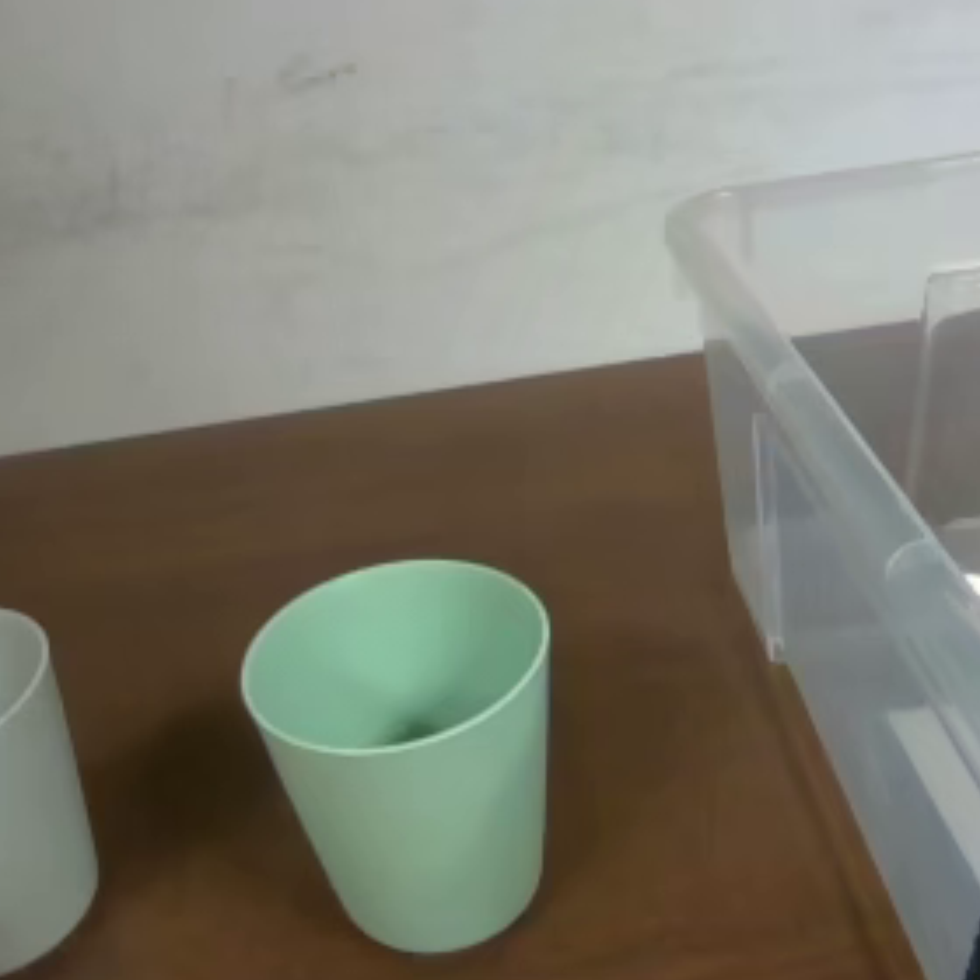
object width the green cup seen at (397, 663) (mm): 65
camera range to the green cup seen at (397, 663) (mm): 325
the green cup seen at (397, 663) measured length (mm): 101
